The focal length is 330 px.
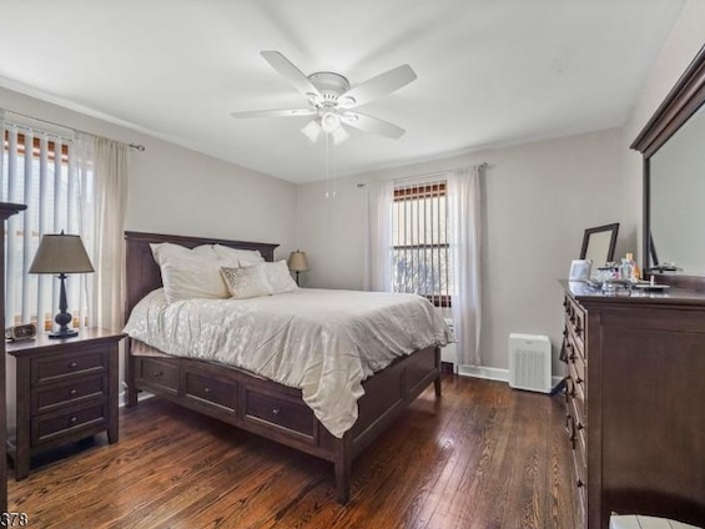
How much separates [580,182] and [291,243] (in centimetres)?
362

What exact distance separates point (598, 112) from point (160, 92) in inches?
138

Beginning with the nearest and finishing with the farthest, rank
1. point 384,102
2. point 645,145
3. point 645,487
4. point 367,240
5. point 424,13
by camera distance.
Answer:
1. point 645,487
2. point 424,13
3. point 645,145
4. point 384,102
5. point 367,240

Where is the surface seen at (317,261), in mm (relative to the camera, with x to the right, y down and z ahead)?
(-506, -46, 4813)

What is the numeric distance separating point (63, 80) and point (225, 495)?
2873 millimetres

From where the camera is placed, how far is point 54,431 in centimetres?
208

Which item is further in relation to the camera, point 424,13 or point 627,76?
point 627,76

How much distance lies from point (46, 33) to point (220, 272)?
1.84m

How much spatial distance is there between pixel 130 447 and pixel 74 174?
7.04ft

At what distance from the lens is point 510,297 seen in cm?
344

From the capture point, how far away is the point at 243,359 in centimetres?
212

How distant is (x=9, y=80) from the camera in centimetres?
229

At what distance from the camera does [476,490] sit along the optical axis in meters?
1.79

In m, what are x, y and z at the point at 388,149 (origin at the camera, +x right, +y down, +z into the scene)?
(0.41, -1.27, 3.59)

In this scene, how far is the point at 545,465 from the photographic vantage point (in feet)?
6.48

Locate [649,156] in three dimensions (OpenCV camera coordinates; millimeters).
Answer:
(1847, -671, 1986)

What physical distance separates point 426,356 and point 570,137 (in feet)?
8.35

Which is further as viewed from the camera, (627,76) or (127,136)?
(127,136)

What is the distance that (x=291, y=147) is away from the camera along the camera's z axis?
3549mm

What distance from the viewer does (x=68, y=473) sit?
1.97 m

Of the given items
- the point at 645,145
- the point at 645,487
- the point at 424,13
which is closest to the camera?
the point at 645,487

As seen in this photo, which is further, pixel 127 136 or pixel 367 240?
pixel 367 240

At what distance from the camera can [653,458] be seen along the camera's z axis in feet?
3.69
